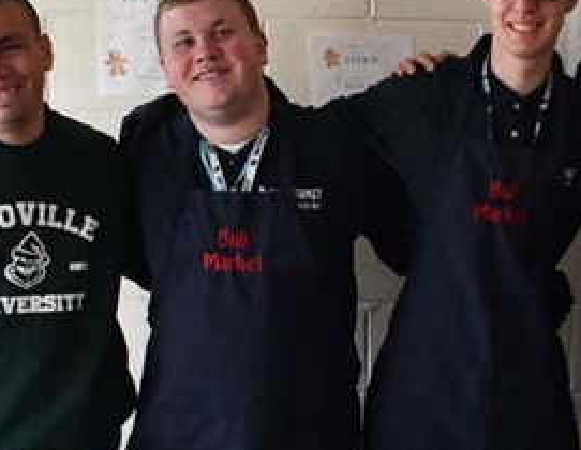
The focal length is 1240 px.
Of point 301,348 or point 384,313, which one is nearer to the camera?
point 301,348

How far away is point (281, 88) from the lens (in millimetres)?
2595

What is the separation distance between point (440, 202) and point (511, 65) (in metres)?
0.27

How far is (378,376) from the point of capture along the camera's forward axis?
7.47 feet

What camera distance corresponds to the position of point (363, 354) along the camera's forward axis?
8.66 feet

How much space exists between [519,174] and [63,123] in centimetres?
81

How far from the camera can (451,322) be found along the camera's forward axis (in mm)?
2182

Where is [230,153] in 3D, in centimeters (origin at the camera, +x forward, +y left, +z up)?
(216, 10, 12)

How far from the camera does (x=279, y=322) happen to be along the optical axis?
2087mm

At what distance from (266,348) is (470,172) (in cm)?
47

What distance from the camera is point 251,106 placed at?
2.16 metres

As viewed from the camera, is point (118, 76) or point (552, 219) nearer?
point (552, 219)

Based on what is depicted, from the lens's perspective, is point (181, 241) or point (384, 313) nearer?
point (181, 241)

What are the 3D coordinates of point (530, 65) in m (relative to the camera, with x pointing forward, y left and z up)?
(2.16, -0.42, 0.28)

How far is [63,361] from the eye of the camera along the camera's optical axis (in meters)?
2.17

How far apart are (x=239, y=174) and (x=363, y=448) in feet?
1.87

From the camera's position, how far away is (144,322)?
2.65 meters

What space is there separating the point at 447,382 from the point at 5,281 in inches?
30.8

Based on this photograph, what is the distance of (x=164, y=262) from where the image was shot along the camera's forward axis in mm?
2171

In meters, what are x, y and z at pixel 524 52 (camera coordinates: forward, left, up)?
(2.13, -0.40, 0.29)

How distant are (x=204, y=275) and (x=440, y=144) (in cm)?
48
